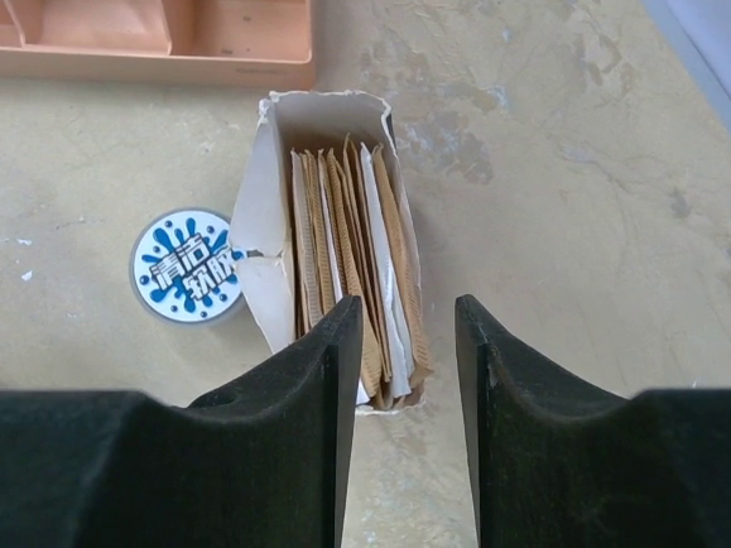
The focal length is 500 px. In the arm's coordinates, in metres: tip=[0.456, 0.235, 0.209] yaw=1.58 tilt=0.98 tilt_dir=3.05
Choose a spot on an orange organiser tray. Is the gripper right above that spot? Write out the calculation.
Orange organiser tray: pixel (169, 11)
Going straight down, the gripper lands at: (389, 301)
Gap right in the image ~ -0.120 m
Gap up in the image ~ 0.169 m
Image right, in the arm's axes = (cos(yaw), sin(yaw)) = (cos(1.58), sin(1.58)) = (-0.009, 1.000)
Image up, in the arm's axes = (-sin(yaw), cos(yaw)) = (-1.000, -0.009)
Move = gap right * image right + gap up * image up = -0.120 * (-0.009, 1.000) + 0.169 * (-1.000, -0.009) = (-0.168, -0.122) m
New position = tip + move = (0.456, 0.235) + (-0.168, -0.122) = (0.288, 0.113) m
Length of the move = sqrt((-0.168)**2 + (-0.122)**2) = 0.208 m
Lined up (within 0.02 m)? 0.208 >= 0.02, so no
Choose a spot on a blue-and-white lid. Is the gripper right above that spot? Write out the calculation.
Blue-and-white lid: pixel (183, 256)
Going straight down, the gripper lands at: (389, 301)
Gap right in the image ~ -0.102 m
Gap up in the image ~ 0.023 m
Image right, in the arm's axes = (cos(yaw), sin(yaw)) = (cos(1.58), sin(1.58)) = (-0.009, 1.000)
Image up, in the arm's axes = (-sin(yaw), cos(yaw)) = (-1.000, -0.009)
Move = gap right * image right + gap up * image up = -0.102 * (-0.009, 1.000) + 0.023 * (-1.000, -0.009) = (-0.022, -0.102) m
New position = tip + move = (0.456, 0.235) + (-0.022, -0.102) = (0.434, 0.133) m
Length of the move = sqrt((-0.022)**2 + (-0.102)**2) = 0.104 m
Lined up (within 0.02 m)? 0.104 >= 0.02, so no
